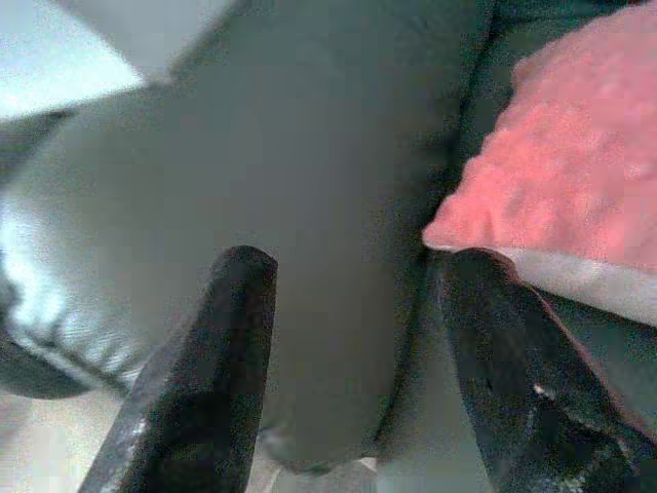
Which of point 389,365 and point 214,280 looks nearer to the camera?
point 214,280

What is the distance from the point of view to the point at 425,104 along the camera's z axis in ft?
0.914

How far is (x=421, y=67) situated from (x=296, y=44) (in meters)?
0.090

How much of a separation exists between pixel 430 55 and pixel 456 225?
0.147 meters

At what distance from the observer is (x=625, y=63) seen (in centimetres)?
20.9

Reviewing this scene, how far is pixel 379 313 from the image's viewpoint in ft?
0.716

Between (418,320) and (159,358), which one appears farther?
(418,320)

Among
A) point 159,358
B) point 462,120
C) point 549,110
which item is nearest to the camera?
point 159,358

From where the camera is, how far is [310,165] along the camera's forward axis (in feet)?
0.695

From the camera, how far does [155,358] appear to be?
0.063m

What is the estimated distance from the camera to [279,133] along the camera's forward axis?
0.217 meters

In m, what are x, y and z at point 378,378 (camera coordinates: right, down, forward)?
(0.023, 0.068, 0.214)

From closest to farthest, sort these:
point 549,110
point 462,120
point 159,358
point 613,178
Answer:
point 159,358
point 613,178
point 549,110
point 462,120

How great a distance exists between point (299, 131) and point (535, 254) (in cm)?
12.8

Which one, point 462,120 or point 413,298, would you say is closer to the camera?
point 413,298

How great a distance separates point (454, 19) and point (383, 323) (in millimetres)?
251

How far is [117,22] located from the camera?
0.210 m

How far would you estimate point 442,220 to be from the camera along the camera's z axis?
215mm

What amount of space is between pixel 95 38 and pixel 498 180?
21.1 centimetres

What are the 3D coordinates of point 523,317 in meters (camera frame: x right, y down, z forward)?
(0.031, 0.012, 0.068)

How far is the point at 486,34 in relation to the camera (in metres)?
0.388

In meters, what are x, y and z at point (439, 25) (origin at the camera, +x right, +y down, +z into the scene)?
(0.078, -0.162, 0.303)

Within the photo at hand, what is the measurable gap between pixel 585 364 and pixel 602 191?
130 millimetres
